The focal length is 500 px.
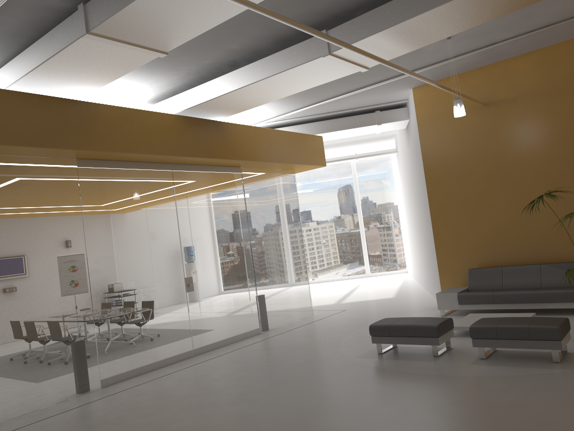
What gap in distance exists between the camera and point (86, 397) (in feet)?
21.8

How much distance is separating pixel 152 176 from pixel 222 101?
170 cm

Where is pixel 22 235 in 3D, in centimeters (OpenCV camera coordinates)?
(-343, 27, 645)

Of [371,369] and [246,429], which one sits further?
[371,369]

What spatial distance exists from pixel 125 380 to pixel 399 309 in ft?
18.5

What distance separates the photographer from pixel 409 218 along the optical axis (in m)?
14.6

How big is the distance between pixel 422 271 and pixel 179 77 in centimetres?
826

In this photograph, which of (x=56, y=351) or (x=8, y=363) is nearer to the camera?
(x=8, y=363)

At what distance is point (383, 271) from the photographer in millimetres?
18158

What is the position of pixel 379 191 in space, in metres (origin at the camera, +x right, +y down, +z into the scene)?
(3.41, -0.90, 18.27)

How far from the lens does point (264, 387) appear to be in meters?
6.02

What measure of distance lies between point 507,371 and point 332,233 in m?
13.1

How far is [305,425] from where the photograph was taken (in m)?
4.63

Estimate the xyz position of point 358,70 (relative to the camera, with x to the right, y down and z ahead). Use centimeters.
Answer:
(103, -208, 716)

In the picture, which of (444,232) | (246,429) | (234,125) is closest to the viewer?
(246,429)

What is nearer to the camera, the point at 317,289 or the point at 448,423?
the point at 448,423

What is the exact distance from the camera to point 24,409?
6195 millimetres

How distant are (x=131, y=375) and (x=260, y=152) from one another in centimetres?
458

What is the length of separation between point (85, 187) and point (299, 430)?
4697 mm

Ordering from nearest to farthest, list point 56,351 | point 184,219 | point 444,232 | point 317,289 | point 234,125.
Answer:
point 56,351, point 184,219, point 234,125, point 444,232, point 317,289

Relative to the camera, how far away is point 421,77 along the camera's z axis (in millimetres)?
7075

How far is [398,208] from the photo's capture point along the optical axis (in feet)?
59.4

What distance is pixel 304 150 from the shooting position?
10761 mm
